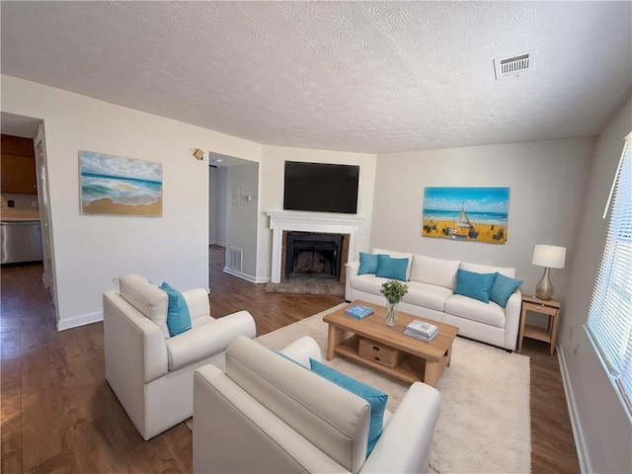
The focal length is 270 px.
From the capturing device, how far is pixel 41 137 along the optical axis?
113 inches

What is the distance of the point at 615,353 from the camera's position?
62.4 inches

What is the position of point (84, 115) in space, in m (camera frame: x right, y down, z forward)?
(-2.50, -1.32, 2.91)

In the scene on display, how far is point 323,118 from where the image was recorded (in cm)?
315

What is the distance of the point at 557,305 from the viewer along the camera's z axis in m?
3.07

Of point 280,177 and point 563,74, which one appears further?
point 280,177

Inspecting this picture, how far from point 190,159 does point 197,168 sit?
154 millimetres

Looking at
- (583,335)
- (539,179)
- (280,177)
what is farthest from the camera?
(280,177)

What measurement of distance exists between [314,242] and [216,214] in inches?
190

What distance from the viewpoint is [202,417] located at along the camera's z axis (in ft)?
4.16

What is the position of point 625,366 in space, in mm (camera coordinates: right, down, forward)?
(1633, 685, 1424)

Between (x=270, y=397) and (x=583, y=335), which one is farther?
(x=583, y=335)

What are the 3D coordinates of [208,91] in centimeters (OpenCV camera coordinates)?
(-102, -139, 257)

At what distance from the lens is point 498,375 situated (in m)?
2.58

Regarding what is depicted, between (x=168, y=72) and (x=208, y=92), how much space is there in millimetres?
403

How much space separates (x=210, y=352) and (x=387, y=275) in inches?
116

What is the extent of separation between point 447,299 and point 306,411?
3.02m

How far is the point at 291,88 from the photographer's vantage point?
7.88ft

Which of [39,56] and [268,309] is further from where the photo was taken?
[268,309]

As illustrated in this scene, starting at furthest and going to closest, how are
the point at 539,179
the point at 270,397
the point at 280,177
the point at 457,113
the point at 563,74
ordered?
the point at 280,177 → the point at 539,179 → the point at 457,113 → the point at 563,74 → the point at 270,397

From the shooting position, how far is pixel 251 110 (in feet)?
9.92

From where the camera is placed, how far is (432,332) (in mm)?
2395

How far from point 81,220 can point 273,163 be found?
2909mm
